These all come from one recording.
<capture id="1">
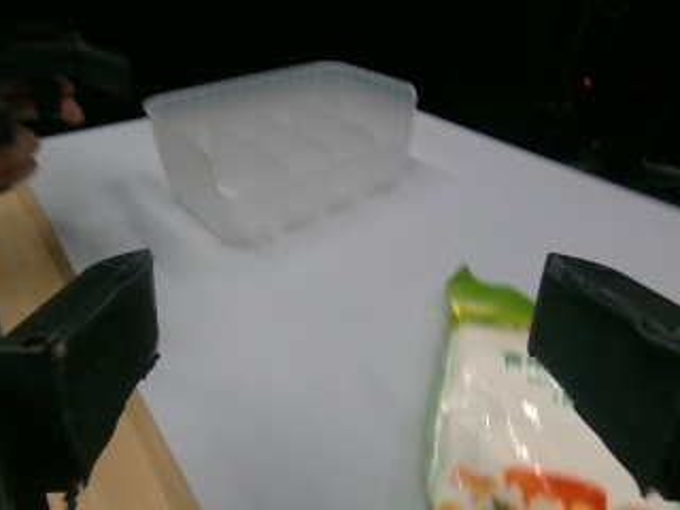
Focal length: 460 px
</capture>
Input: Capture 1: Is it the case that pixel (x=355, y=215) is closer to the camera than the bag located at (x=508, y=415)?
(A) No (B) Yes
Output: A
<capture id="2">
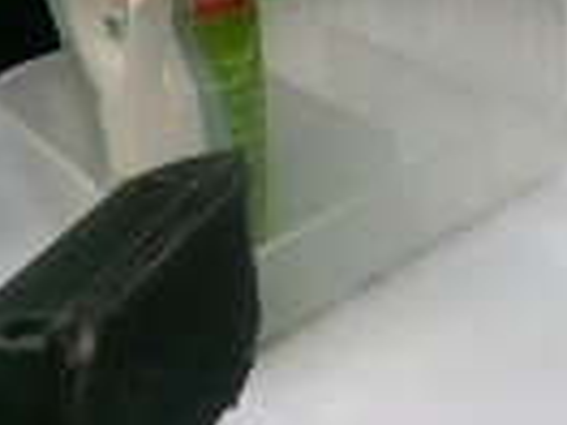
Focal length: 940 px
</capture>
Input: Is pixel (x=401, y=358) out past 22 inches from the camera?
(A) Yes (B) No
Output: B
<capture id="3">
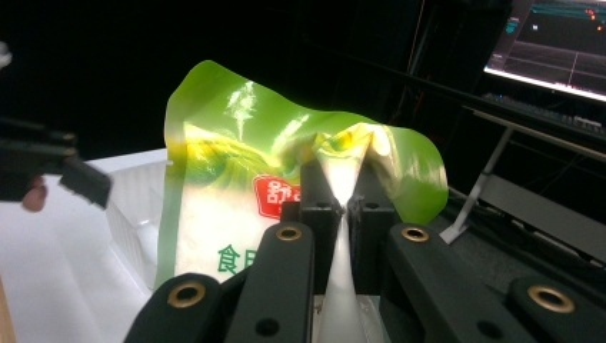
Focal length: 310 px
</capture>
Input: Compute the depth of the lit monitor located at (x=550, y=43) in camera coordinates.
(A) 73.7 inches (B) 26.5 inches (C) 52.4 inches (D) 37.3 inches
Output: C
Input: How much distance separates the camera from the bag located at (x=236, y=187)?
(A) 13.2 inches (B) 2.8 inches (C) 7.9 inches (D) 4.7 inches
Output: D
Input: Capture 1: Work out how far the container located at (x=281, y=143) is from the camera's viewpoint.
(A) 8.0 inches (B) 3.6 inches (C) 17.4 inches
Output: C
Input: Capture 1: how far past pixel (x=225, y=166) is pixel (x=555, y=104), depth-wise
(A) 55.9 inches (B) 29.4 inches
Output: A
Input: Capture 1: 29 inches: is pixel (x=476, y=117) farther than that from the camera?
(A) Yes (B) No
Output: A
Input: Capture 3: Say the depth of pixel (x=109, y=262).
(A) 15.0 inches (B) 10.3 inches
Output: A
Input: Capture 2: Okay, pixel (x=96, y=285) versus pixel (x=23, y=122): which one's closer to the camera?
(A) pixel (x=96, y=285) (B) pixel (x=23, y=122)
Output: A
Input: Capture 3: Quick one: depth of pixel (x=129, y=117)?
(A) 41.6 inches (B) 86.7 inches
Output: A
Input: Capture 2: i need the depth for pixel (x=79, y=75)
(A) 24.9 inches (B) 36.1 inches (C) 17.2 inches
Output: C
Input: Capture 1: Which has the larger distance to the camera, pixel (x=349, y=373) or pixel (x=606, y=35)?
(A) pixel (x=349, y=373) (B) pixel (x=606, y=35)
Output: B
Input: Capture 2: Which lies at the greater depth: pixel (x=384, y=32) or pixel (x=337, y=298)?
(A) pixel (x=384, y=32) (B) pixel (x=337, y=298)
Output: A
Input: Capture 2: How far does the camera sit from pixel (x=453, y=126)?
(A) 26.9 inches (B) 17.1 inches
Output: B
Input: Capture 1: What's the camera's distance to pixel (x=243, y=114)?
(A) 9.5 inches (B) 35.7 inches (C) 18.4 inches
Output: C
